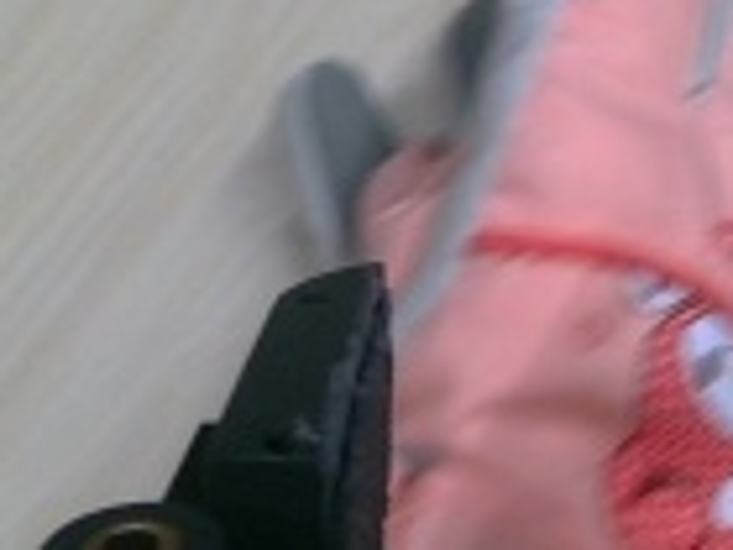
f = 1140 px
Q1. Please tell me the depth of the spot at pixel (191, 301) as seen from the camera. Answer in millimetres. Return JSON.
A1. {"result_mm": 255}

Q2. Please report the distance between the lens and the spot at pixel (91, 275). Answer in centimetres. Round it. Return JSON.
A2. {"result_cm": 26}

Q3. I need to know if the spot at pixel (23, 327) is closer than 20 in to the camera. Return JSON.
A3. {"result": true}

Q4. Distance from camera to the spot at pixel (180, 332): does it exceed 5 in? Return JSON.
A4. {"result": true}

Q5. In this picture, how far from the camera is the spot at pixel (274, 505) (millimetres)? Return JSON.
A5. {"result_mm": 73}

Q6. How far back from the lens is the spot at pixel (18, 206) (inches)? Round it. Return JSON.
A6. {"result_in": 11}

